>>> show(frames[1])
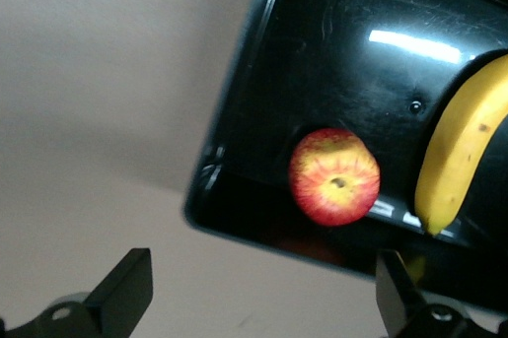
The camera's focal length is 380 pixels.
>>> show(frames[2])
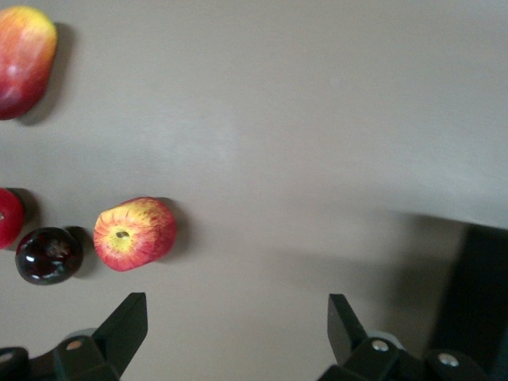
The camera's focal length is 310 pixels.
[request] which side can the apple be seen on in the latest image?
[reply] left
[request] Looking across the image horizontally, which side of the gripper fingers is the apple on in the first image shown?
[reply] right
